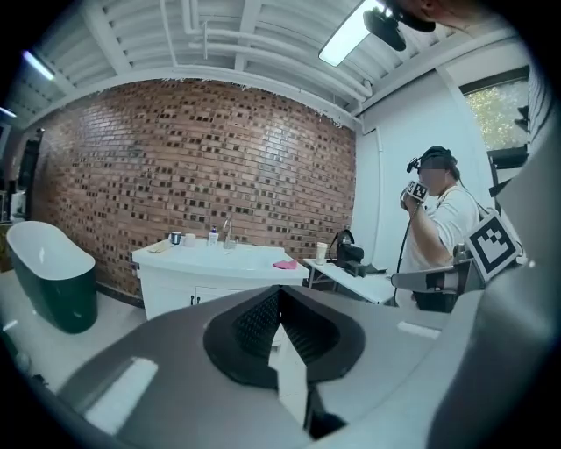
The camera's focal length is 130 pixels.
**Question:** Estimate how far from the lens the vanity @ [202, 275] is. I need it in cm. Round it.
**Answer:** 62 centimeters

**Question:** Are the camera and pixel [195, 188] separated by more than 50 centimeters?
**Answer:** yep

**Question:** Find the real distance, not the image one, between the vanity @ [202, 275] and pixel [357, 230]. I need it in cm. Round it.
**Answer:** 160 centimeters

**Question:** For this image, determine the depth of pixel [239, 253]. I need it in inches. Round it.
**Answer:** 38 inches

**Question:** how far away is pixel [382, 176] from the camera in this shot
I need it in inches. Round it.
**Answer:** 46 inches

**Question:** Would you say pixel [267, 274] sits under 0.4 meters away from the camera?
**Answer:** nope

